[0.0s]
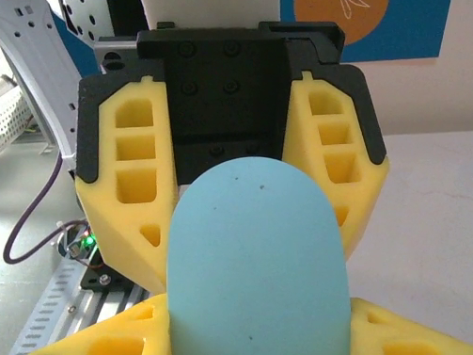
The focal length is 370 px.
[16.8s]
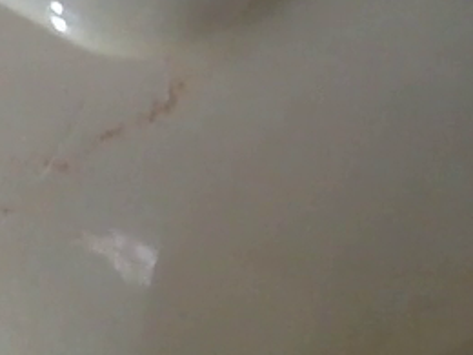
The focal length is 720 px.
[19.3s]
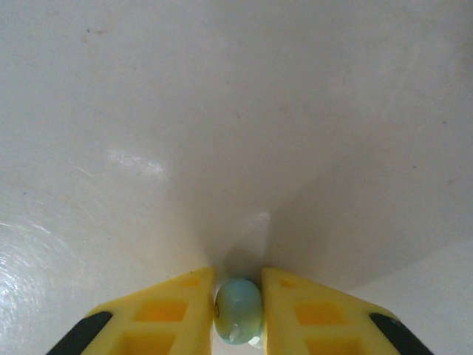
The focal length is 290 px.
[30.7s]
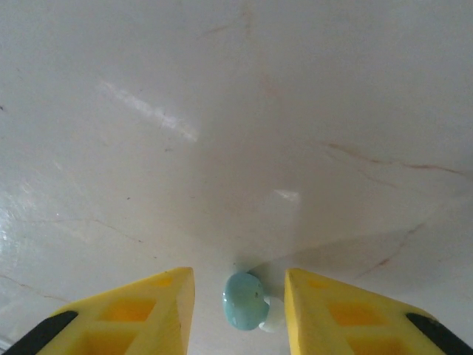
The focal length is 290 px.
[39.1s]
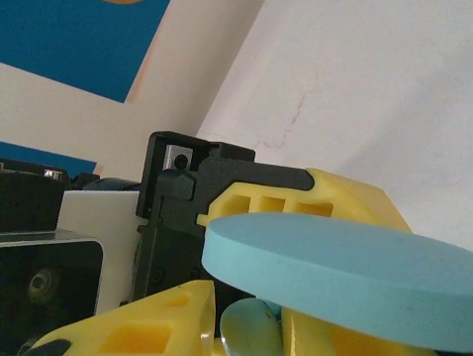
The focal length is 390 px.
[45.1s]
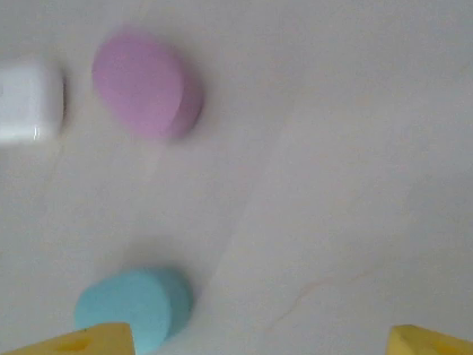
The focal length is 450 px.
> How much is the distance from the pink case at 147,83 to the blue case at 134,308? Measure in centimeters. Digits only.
10.7
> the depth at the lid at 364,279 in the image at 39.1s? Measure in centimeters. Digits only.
5.4
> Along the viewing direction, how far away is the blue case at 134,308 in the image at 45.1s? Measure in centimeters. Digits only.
21.4
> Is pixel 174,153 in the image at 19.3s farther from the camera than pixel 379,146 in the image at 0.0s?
nope
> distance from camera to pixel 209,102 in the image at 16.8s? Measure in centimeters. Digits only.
8.1
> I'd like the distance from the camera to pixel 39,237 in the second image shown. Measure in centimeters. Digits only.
9.6
